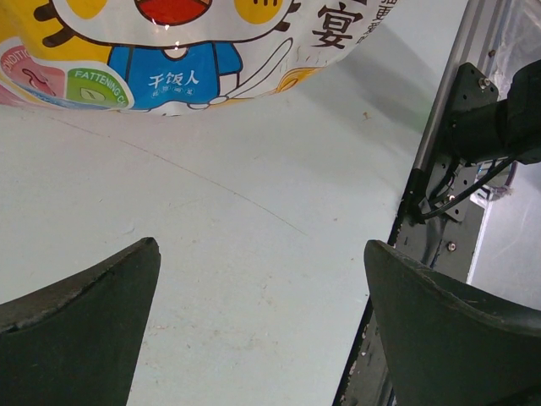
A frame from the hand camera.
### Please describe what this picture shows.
A robot's wrist camera looks down past two dark gripper fingers at a scuffed white surface, with a colorful package bearing a cartoon design at the top and dark mechanical parts along the right side.

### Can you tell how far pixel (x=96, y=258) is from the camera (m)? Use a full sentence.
The camera sees pixel (x=96, y=258) at a depth of 0.276 m.

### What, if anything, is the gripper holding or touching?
Nothing visible.

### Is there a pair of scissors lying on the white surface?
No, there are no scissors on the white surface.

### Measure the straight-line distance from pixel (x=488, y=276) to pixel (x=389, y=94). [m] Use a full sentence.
The actual distance between pixel (x=488, y=276) and pixel (x=389, y=94) is close to 0.260 m.

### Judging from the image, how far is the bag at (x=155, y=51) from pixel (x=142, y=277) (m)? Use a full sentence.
In the real scene, the bag at (x=155, y=51) and pixel (x=142, y=277) are separated by 0.105 m, point to point.

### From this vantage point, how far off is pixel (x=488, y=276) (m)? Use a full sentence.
Pixel (x=488, y=276) sits 0.459 m from the camera.

